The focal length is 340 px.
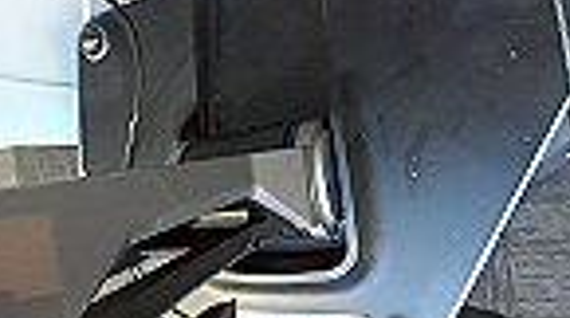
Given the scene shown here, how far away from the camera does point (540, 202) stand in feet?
1.91

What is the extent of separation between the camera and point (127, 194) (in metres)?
0.14

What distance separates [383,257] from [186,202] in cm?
27.5

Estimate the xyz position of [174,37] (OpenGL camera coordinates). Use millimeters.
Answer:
(-160, 178, -501)

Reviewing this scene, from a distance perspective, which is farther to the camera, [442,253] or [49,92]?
[49,92]

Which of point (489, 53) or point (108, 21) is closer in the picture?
point (489, 53)

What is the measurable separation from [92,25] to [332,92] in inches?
16.09

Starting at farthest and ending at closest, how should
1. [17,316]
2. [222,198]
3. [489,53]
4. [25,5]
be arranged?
1. [25,5]
2. [489,53]
3. [222,198]
4. [17,316]

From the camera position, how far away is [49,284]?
114 mm

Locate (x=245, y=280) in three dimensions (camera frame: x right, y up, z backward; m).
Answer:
(-0.047, -0.147, -0.415)

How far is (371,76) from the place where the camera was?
0.40 meters

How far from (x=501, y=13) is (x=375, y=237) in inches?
10.76

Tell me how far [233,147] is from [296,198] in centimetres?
10.2

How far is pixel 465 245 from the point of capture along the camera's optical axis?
35.5 cm

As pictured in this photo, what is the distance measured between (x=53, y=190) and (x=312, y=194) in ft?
0.75

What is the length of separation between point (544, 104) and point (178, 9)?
1.558ft

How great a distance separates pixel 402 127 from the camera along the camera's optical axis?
38.2 centimetres

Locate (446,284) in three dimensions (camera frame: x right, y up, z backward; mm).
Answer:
(171, -133, -360)

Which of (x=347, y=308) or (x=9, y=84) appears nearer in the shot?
(x=347, y=308)

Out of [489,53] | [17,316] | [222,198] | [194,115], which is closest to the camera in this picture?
[17,316]

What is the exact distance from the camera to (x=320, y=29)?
0.46m

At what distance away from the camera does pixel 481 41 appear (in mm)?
359

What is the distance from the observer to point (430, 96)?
1.227 ft
